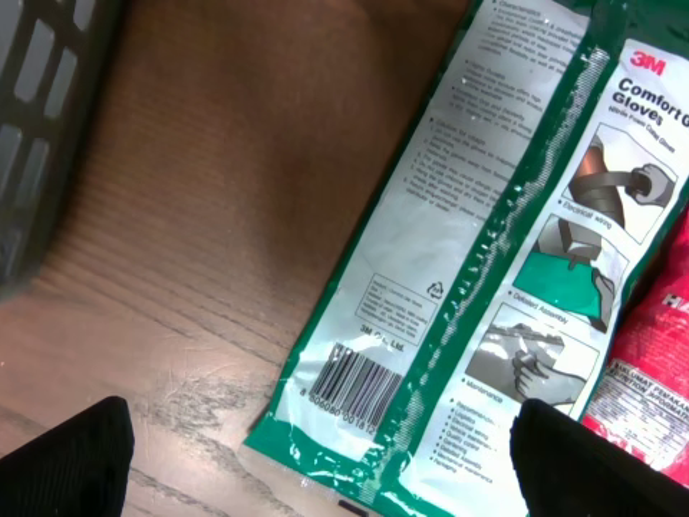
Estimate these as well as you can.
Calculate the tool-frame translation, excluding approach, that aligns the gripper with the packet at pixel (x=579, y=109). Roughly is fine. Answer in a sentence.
To line the gripper up with the packet at pixel (x=579, y=109) in its own frame, it should move 12 centimeters to the right and 4 centimeters up.
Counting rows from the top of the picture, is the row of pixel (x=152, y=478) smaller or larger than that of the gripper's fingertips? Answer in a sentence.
The row number is larger for pixel (x=152, y=478).
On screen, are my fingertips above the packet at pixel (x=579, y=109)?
No.
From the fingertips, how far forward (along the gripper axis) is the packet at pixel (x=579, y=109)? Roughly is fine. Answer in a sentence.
The approach depth from the fingertips to the packet at pixel (x=579, y=109) is about 15 centimeters.
